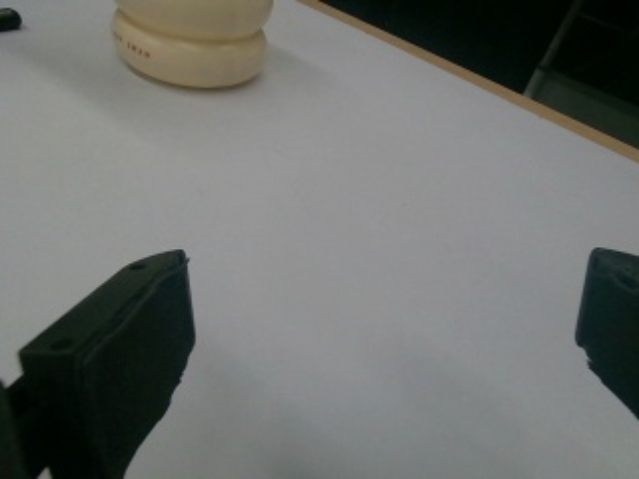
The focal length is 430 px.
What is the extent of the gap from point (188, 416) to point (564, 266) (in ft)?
0.68

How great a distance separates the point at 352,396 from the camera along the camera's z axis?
0.508ft

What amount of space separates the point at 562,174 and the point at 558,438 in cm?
22.1

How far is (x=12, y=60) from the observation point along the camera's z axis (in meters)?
0.28

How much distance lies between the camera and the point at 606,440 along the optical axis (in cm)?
16.1

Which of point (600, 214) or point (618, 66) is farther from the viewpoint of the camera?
point (618, 66)

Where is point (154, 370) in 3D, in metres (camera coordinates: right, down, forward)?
(-0.029, 0.023, 0.077)

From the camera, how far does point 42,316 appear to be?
0.16 metres

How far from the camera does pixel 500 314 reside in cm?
19.9

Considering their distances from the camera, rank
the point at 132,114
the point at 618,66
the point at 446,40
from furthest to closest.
the point at 446,40
the point at 618,66
the point at 132,114

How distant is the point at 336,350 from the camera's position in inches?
6.62

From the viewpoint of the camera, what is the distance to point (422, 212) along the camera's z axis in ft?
0.80

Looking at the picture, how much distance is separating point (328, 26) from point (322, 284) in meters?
0.36

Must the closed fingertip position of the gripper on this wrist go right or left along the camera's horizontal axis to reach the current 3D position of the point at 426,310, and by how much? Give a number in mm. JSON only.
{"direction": "right", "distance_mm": 33}

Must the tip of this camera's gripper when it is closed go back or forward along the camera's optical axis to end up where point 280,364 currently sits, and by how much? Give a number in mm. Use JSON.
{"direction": "forward", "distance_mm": 47}

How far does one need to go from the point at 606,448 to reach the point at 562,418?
1.8 cm

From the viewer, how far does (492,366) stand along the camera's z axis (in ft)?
0.58

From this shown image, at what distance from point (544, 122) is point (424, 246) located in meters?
0.25

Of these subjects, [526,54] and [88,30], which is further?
[526,54]

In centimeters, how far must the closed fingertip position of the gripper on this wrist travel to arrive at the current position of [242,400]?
7.1

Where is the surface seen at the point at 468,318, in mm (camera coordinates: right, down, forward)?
(68, 36, 193)

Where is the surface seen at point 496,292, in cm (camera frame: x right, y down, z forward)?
(8.8, 2.6, 20.9)

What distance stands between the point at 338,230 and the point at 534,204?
0.471 ft

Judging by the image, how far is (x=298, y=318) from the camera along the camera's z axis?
0.577ft

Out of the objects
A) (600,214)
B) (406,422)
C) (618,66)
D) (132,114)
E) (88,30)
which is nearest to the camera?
(406,422)

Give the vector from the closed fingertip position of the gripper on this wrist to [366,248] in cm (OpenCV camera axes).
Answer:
(0.8, -0.4, 10.3)

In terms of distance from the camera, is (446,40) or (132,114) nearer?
(132,114)
